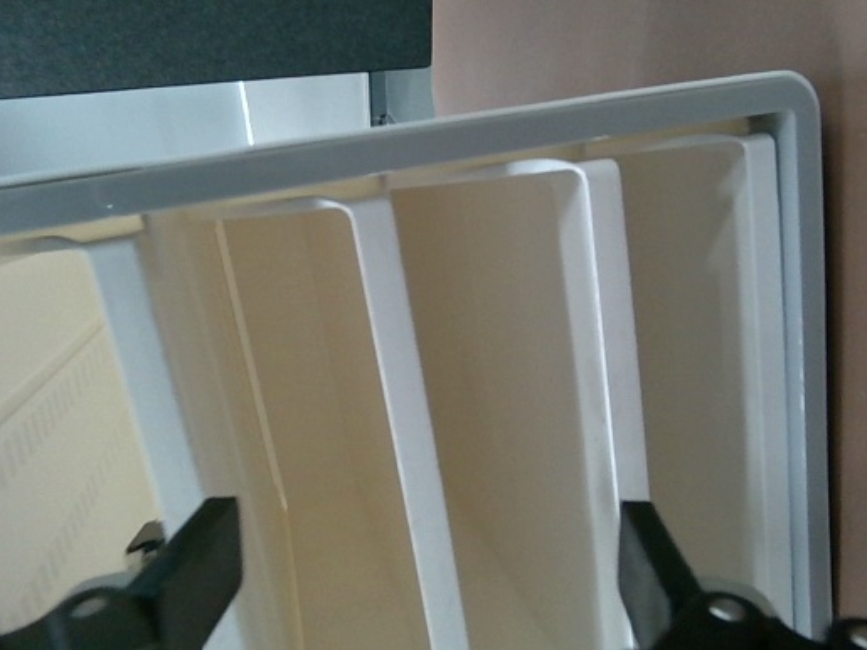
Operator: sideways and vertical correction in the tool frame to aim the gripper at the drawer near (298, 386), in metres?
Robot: Left: 0.134 m, then down: 0.052 m.
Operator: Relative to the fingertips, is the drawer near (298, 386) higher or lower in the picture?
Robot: Higher.
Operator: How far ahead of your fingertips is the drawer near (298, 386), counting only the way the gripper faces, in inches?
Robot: Approx. 14.9 in.
